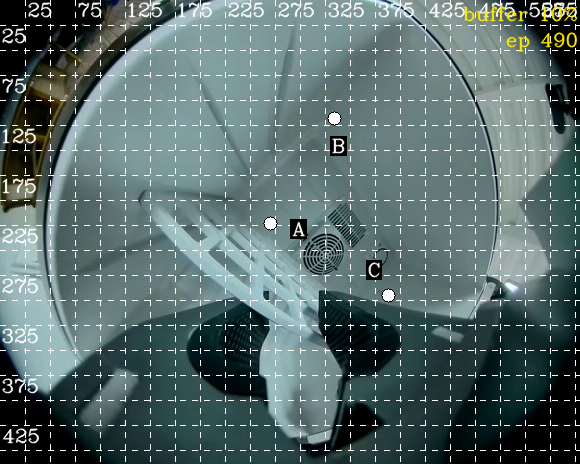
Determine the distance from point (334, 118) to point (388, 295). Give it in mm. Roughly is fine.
350

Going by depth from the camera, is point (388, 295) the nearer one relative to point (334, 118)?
Nope.

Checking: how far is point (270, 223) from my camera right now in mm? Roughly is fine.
226

